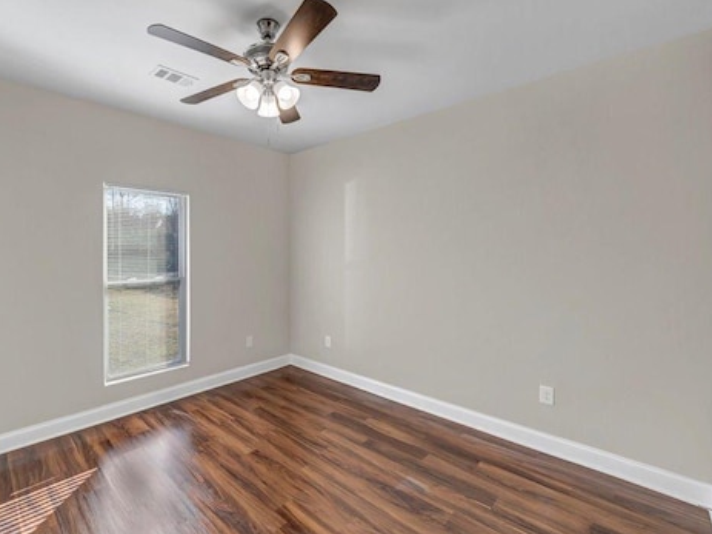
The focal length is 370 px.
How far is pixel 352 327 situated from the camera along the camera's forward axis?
3.88 meters

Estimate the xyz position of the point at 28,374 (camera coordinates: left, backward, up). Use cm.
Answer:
(238, -241, -78)

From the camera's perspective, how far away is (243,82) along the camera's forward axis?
1.81m

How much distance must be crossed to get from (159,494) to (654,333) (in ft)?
9.84

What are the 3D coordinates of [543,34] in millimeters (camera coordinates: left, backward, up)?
(-1002, -2141, 1281)

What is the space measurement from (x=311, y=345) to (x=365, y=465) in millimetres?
1890

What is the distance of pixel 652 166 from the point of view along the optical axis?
7.80 ft

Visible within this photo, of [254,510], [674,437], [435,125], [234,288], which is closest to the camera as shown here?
[254,510]

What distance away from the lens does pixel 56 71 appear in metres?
2.12

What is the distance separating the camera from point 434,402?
131 inches

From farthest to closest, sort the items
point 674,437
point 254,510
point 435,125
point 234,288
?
point 234,288
point 435,125
point 674,437
point 254,510

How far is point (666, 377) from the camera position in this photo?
7.94 feet

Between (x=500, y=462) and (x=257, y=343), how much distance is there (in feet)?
8.34

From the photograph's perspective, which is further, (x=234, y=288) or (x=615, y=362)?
(x=234, y=288)

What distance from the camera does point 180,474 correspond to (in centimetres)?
225

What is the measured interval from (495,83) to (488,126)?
1.01 feet

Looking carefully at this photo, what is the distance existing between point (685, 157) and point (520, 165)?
828 millimetres

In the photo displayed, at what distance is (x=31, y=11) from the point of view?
60.7 inches

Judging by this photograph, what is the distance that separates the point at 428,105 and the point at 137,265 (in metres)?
2.85

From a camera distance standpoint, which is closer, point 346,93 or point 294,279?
point 346,93

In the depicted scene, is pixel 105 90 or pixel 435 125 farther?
pixel 435 125

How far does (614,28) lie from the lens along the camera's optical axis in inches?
83.7

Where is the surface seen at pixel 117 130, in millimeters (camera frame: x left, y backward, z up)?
(2006, -2801, 1151)
